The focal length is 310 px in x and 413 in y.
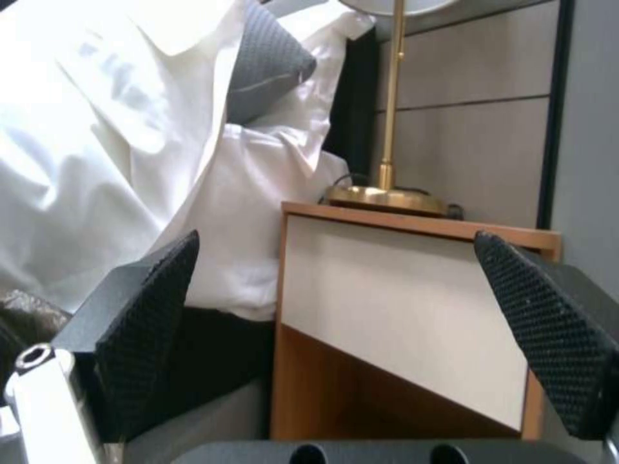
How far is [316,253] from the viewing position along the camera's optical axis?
1.572 ft

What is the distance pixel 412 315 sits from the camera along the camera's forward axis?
37.1 cm

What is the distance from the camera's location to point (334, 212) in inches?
17.28

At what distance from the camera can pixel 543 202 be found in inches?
20.60

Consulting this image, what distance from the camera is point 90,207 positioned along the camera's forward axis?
268 mm

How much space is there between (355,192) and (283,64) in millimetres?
202

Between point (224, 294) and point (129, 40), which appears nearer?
point (129, 40)

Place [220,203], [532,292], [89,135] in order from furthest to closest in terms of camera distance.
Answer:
[220,203], [89,135], [532,292]

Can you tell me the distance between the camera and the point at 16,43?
0.823 ft

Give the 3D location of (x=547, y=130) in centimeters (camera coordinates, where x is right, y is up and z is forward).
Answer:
(40.2, 12.9, 51.9)

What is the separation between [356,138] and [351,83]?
0.095 m

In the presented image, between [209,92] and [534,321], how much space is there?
0.313 metres

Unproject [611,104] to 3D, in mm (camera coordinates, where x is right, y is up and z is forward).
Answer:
(450, 143, 459)

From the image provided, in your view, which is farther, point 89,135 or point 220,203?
point 220,203

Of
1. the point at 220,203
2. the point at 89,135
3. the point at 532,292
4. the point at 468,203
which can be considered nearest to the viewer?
the point at 532,292

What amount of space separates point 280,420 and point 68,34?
20.90 inches

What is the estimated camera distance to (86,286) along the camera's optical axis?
273 mm

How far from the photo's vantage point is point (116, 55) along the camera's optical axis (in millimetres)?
275

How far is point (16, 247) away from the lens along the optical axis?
0.243 m

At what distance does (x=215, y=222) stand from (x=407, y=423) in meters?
0.577

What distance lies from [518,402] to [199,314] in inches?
15.77

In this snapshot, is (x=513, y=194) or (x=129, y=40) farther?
(x=513, y=194)

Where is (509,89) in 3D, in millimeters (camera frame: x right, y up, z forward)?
(363, 194, 559)
